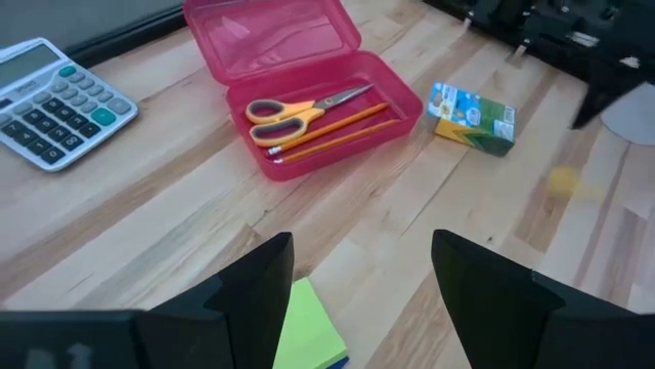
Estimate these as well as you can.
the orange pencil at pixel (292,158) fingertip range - 289 millimetres
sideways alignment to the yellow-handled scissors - 61 millimetres to the left
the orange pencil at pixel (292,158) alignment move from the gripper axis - 56 millimetres to the left; 44 millimetres down
